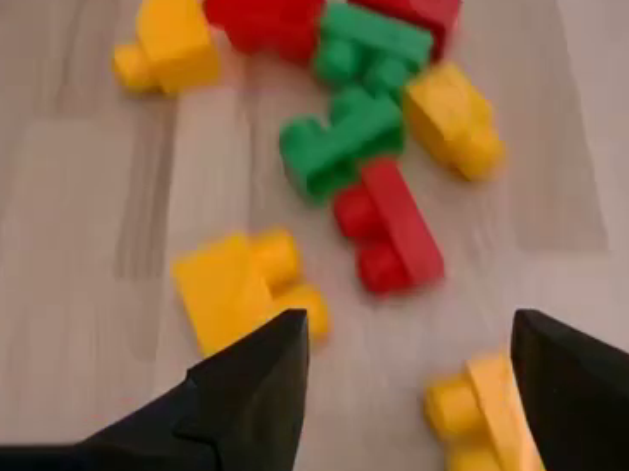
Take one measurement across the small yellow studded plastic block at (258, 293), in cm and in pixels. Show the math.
Physical size ~ 5.4 cm
Opposite edges: (191, 320), (298, 278)
Size in the image = sqrt((298 - 191)**2 + (320 - 278)**2) = 115 px
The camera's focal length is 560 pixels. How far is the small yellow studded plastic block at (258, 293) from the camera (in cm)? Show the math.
Distance from the camera = focal length * physical size / size in the image = 560 * 5.4 / 115 = 26.3 cm
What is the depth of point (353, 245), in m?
0.294
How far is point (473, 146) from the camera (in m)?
0.284
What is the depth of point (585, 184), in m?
0.304
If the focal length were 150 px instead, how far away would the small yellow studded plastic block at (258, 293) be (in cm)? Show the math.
Distance from the camera = focal length * physical size / size in the image = 150 * 5.4 / 115 = 7.0 cm
